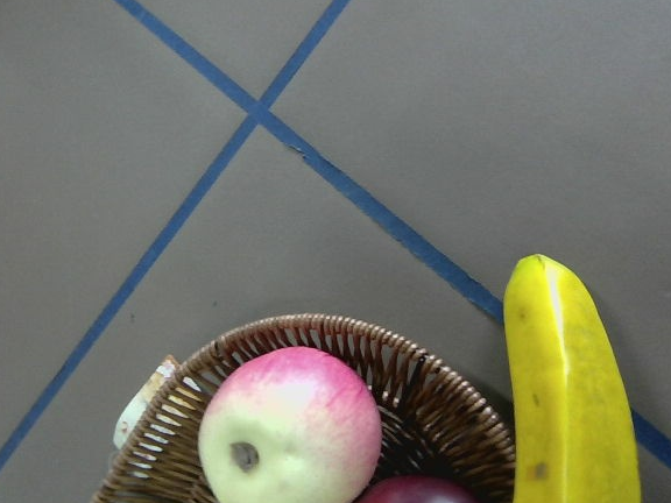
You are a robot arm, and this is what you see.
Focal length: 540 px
The depth of the spot at pixel (270, 183) is 33.7 cm.
The spot at pixel (269, 298) is at a depth of 32.8 cm.
The depth at the spot at pixel (429, 290) is 29.5 cm.
Depth-wise, of the spot at pixel (76, 323) and the spot at pixel (492, 158), the nearer is the spot at pixel (492, 158).
